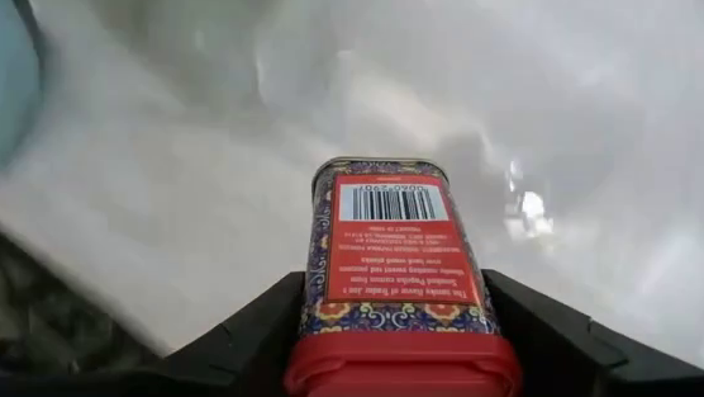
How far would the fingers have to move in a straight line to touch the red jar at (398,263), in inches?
0.9 in

